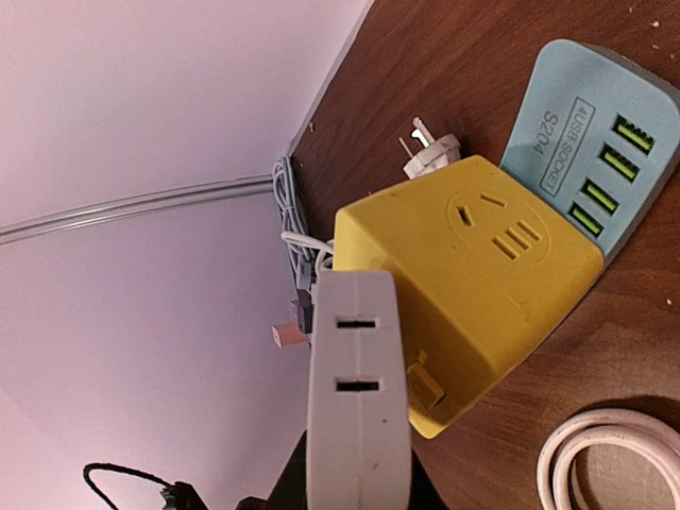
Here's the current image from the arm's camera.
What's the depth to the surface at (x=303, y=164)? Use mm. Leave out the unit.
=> 487
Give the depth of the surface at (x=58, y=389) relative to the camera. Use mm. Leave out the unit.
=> 521
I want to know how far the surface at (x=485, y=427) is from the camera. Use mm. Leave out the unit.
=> 213
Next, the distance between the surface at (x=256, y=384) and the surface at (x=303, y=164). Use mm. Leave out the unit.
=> 431
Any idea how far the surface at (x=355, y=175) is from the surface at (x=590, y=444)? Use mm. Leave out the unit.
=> 288
